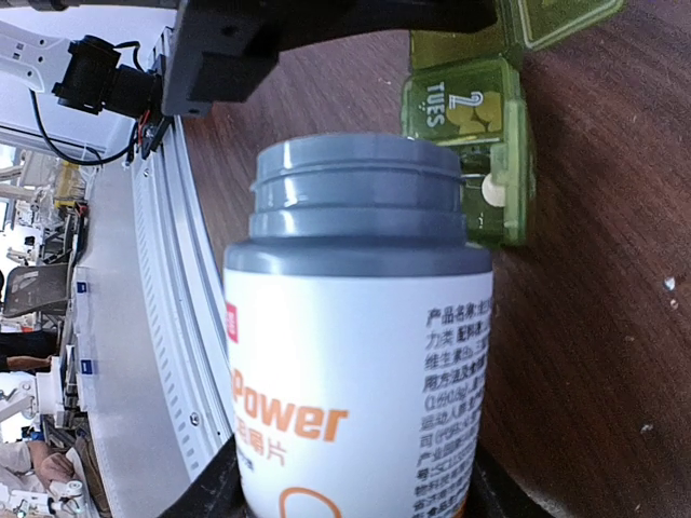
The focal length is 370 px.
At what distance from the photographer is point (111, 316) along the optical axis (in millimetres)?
411

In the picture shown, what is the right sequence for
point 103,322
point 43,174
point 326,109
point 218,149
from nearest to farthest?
point 326,109 < point 218,149 < point 103,322 < point 43,174

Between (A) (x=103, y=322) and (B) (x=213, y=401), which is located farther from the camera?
(A) (x=103, y=322)

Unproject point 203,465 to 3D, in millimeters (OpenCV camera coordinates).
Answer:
(-107, 152, 222)

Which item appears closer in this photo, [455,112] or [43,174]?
[455,112]

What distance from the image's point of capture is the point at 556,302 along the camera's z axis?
0.10 meters

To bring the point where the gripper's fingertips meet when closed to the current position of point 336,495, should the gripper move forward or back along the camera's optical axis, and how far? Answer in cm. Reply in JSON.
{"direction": "back", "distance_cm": 4.2}

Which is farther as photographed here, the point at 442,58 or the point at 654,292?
the point at 442,58

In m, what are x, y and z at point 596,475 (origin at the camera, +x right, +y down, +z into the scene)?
(0.079, 0.070, 0.084)

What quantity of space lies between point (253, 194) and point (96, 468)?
86.3 centimetres

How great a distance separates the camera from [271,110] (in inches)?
8.68

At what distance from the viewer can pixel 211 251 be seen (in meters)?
0.24

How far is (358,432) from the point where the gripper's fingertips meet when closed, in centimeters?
5.2

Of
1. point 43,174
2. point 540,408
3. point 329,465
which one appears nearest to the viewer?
point 329,465

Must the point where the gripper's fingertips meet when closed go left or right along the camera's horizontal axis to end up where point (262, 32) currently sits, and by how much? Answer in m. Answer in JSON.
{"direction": "left", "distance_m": 0.018}

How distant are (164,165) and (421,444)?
0.38 meters

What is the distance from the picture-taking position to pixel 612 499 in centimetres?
7.8

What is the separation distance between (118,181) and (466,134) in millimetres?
544

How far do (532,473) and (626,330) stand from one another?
0.184 ft

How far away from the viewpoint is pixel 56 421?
2.156ft

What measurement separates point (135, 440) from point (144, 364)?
4.23 inches

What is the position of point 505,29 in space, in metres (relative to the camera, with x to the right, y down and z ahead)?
(0.051, -0.074, 0.096)

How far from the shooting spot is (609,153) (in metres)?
0.10

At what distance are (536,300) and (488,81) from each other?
71 mm

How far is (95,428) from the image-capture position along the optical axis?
1.557 feet

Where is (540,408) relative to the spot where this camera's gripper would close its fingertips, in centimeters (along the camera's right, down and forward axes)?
(6.0, -0.5, 1.0)

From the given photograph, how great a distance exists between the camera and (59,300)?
157.0cm
